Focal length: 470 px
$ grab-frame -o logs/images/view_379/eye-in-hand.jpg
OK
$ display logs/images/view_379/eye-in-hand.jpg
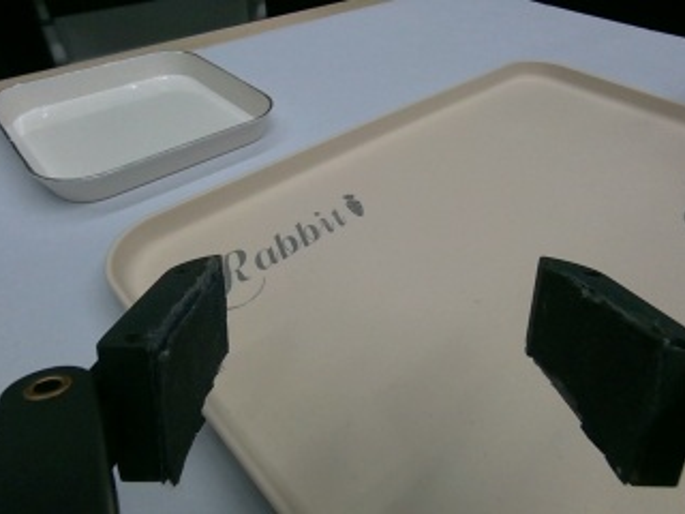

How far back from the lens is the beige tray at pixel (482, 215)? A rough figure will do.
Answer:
Approx. 0.26 m
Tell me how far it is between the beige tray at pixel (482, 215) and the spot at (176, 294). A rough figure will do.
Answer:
Approx. 0.21 m
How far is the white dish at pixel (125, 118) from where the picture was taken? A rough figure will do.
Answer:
Approx. 0.34 m
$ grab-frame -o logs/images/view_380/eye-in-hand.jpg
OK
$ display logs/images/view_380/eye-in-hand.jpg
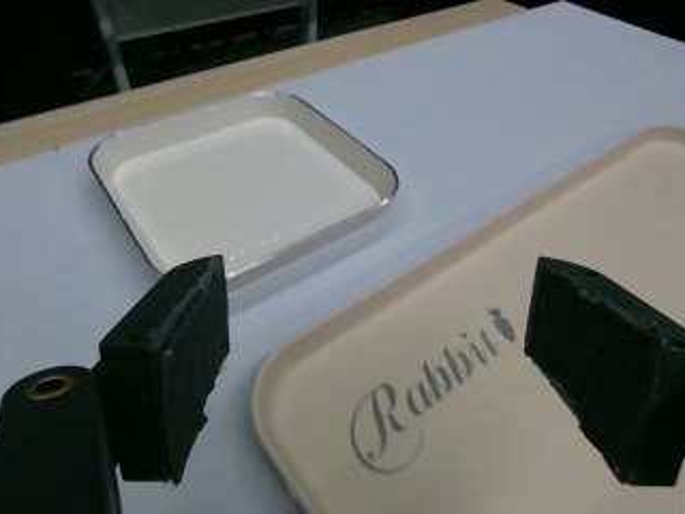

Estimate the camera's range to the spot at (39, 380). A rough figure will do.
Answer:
Approx. 0.07 m
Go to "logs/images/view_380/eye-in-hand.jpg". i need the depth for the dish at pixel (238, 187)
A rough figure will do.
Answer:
Approx. 0.31 m
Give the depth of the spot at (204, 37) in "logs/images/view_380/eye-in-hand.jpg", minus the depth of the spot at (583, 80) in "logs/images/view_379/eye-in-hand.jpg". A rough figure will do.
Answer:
1.61 m
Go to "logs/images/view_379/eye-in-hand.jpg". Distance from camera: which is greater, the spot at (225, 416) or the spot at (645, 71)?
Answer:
The spot at (645, 71)
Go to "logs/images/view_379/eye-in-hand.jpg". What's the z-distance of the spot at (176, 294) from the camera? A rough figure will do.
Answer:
Approx. 0.08 m
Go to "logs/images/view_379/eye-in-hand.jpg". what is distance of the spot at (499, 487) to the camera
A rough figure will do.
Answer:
Approx. 0.15 m
